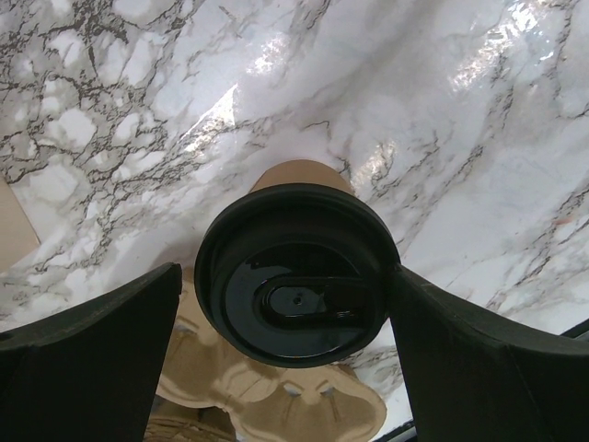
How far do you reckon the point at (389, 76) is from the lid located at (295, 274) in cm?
Roughly 13.3 cm

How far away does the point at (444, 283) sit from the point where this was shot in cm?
Roughly 26.4 cm

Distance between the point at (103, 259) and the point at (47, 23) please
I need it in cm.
Roughly 15.2 cm

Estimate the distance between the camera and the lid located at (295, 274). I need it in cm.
Roughly 13.8 cm

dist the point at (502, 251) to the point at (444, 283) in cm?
Roughly 4.5 cm

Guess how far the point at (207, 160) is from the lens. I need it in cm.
Roughly 22.8 cm

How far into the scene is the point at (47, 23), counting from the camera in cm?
Roughly 19.6 cm

